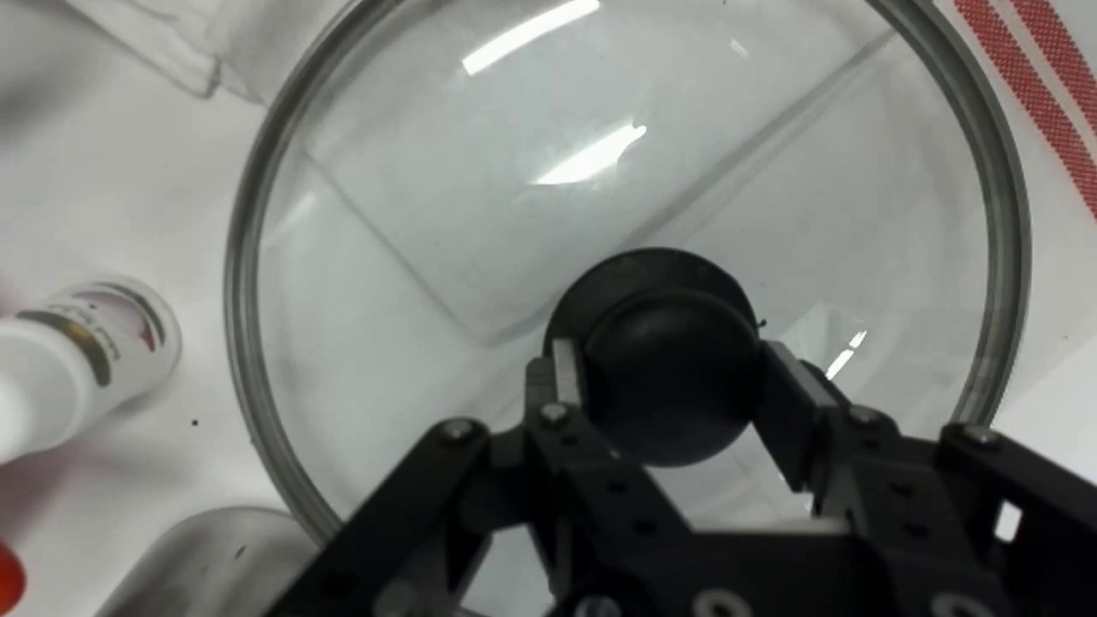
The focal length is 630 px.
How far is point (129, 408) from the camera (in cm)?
23.6
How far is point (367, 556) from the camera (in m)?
0.088
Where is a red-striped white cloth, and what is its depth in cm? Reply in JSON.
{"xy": [1040, 120], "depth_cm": 22.5}
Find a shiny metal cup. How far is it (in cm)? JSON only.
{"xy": [205, 565], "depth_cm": 22.1}
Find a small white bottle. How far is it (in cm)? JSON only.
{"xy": [76, 361], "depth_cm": 17.8}
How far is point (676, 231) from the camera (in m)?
0.224
